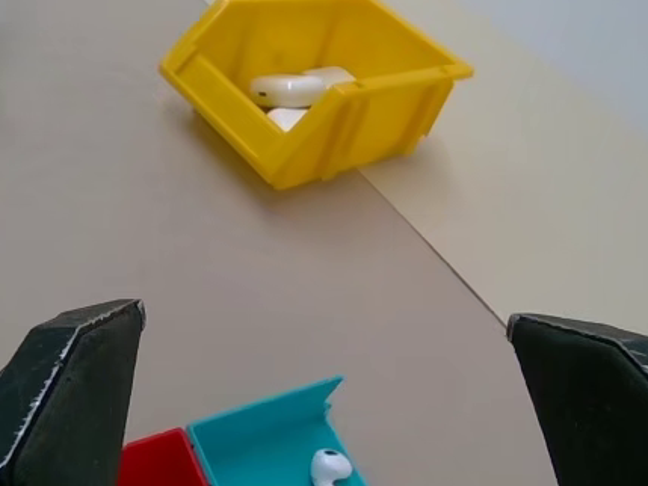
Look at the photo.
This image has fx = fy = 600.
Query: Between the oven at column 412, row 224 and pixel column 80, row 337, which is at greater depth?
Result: Not visible.
